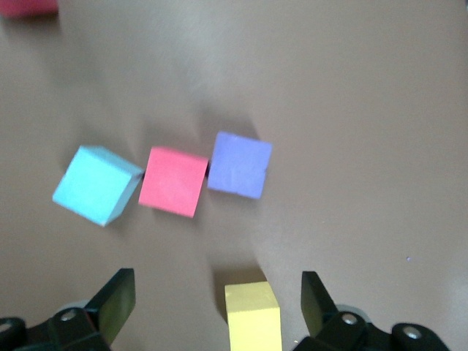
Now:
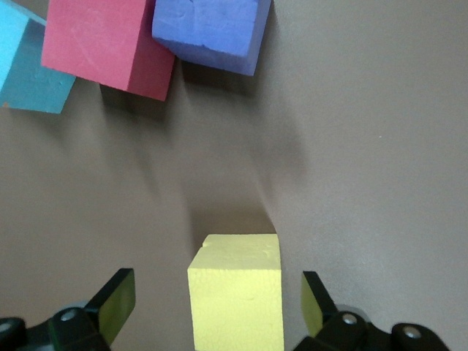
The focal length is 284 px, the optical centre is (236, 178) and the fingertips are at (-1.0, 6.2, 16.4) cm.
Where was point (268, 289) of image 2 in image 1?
[273, 320]
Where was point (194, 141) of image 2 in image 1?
[215, 229]
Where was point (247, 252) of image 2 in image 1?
[256, 297]
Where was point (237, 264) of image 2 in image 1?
[254, 306]
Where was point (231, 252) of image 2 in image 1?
[247, 298]
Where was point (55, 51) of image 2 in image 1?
[148, 194]
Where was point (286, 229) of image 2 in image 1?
[273, 277]
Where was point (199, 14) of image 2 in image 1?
[234, 176]
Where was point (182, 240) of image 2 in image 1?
[207, 290]
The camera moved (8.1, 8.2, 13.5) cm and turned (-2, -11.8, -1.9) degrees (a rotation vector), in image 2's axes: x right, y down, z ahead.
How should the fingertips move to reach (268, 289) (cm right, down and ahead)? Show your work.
Same point in image 1: (273, 320)
Lens distortion: small
Without the rotation = (273, 320) rotated by (2, 11.8, 1.9) degrees = (329, 316)
Disparity in x = 329 − 268 = 61 px
Pixels from centre = 329 − 236 = 93 px
Depth = (focal length × move right − pixels from centre × move ahead) / disparity = (284 × 8.1 − 93 × 13.5) / 61 = (2300.4 − 1255.5) / 61 = 1044.9 / 61 = 17.1 cm
Right of the camera = (x − centre x) × depth / focal length = (268 − 236) × 17.1 / 284 = 1.9 cm
Down from the camera = (y − centre y) × depth / focal length = (289 − 178) × 17.1 / 284 = 6.7 cm
Offset = (right, down, depth) − fingertips = (1.9, 6.7, 17.1) − (-1.0, 6.2, 16.4) = (2.9, 0.5, 0.7) cm
Between the fingers? maybe
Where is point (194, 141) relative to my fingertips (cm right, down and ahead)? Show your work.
Same point in image 1: (215, 229)
Lens distortion: small
Without the rotation = (215, 229) rotated by (2, 11.8, 1.9) degrees = (272, 219)
Disparity in x = 272 − 194 = 78 px
Pixels from centre = 272 − 236 = 36 px
Depth = (focal length × move right − pixels from centre × move ahead) / disparity = (284 × 8.1 − 36 × 13.5) / 78 = (2300.4 − 486) / 78 = 1814.4 / 78 = 23.3 cm
Right of the camera = (x − centre x) × depth / focal length = (194 − 236) × 23.3 / 284 = -3.4 cm
Down from the camera = (y − centre y) × depth / focal length = (141 − 178) × 23.3 / 284 = -3.0 cm
Offset = (right, down, depth) − fingertips = (-3.4, -3.0, 23.3) − (-1.0, 6.2, 16.4) = (-2.4, -9.2, 6.9) cm
Between the fingers? no
